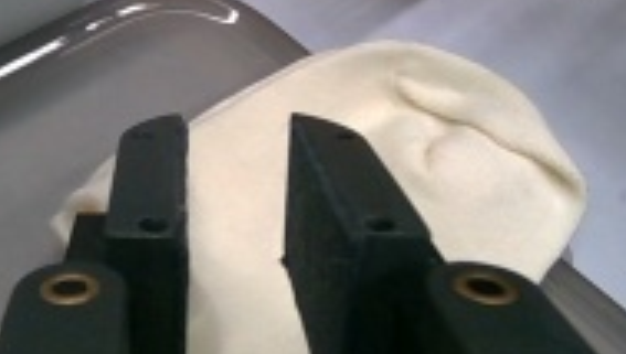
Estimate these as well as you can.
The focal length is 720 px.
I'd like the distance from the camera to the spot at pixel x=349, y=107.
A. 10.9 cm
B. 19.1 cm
B. 19.1 cm
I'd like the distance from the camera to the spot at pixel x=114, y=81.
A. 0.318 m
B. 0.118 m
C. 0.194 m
C. 0.194 m
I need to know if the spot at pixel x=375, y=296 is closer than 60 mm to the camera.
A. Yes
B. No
B. No
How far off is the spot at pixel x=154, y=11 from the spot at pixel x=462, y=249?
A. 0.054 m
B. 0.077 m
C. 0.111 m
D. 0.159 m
C. 0.111 m
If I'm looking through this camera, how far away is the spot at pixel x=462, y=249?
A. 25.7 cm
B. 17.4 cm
B. 17.4 cm
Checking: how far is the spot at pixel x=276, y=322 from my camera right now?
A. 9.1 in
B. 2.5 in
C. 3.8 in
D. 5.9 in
D. 5.9 in
